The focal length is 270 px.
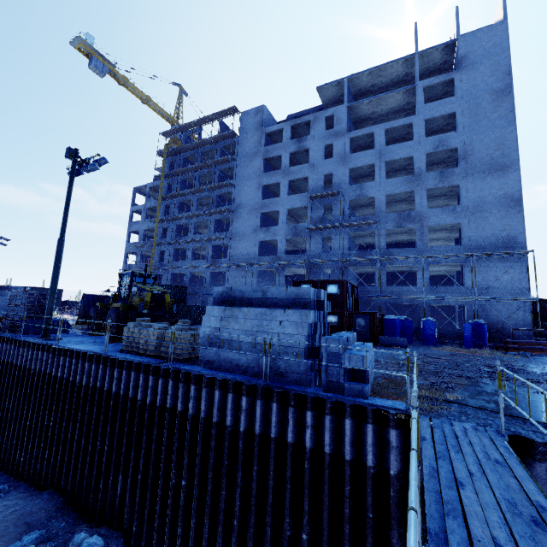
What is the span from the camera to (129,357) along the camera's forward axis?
11.1 meters

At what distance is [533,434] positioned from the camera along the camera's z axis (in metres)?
5.54

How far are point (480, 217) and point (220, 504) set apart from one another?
30414 mm

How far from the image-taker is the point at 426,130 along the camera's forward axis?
32125 millimetres

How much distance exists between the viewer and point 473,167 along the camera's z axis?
26.9 meters

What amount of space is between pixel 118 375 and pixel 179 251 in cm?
3743

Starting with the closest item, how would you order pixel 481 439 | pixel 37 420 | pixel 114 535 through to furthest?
1. pixel 481 439
2. pixel 114 535
3. pixel 37 420

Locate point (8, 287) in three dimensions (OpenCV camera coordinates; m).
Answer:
(-25.03, 1.33, 25.88)

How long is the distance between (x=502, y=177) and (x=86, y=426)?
118 feet

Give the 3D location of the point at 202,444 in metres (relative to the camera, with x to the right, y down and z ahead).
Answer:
(-2.18, 5.27, 8.46)

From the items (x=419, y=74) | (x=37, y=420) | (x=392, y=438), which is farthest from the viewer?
(x=419, y=74)

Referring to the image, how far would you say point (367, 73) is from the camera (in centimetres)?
3419

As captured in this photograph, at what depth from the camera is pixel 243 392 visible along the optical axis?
317 inches

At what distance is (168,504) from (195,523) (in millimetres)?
1125

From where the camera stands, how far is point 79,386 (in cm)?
1177

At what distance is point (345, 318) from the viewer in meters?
22.5

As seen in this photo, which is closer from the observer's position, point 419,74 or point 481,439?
point 481,439

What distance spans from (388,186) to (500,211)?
10.4m

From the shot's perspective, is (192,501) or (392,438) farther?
(192,501)

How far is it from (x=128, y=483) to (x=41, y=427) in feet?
20.9

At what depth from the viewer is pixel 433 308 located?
37.0 m

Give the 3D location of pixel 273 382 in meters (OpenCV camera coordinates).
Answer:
(-0.01, 3.29, 8.27)

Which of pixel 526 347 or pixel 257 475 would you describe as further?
pixel 526 347
